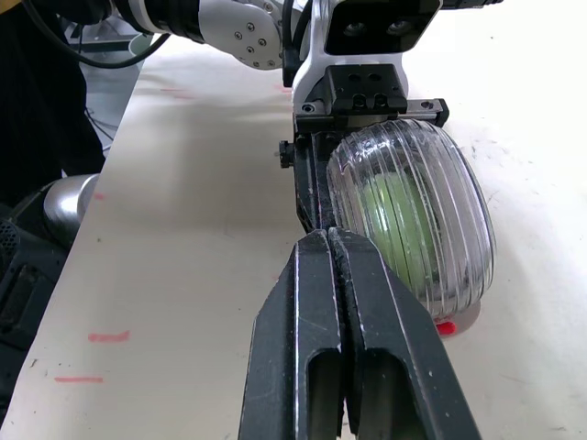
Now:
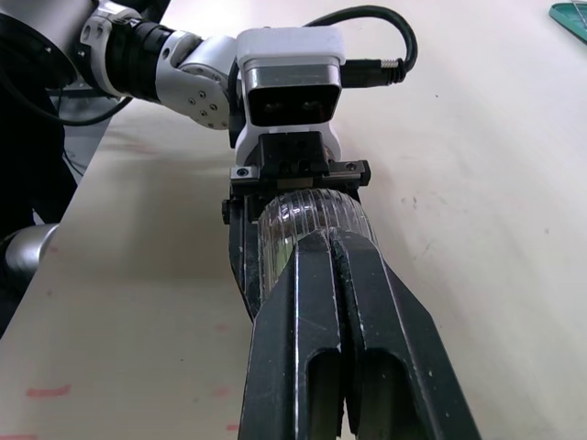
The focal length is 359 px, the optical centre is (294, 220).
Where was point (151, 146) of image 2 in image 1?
[189, 90]
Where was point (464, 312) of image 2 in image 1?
[533, 267]
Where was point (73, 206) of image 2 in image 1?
[113, 153]
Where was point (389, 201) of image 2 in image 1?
hidden
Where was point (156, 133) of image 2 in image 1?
[193, 77]
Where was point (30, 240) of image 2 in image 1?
[67, 191]
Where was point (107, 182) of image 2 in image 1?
[147, 128]
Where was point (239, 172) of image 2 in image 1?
[305, 108]
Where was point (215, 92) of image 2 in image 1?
[266, 24]
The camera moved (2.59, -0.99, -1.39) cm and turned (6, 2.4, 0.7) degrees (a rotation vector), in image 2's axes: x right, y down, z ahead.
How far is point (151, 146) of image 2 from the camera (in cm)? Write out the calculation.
Same point in image 1: (189, 90)
Lens distortion: small
Corrected for the turn = (189, 90) rotated by (-6, -2.4, -0.7) degrees = (175, 131)
Shift in x = 175 - 151 = 24 px
Pixels from centre = 175 - 294 = -119 px
Depth = (focal length · move right - pixels from centre · move ahead) / shift = (359 · 2.59 - (-119) · (-1.39)) / 24 = (929.81 - 165.41) / 24 = 764.4 / 24 = 31.8 cm
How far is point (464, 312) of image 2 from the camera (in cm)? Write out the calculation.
Same point in image 1: (533, 267)
Lens distortion: small
Corrected for the turn = (533, 267) rotated by (-6, -2.4, -0.7) degrees = (517, 301)
Shift in x = 517 - 464 = 53 px
Pixels from centre = 517 - 294 = 223 px
Depth = (focal length · move right - pixels from centre · move ahead) / shift = (359 · 2.59 - 223 · (-1.39)) / 53 = (929.81 - (-309.97)) / 53 = 1239.78 / 53 = 23.4 cm
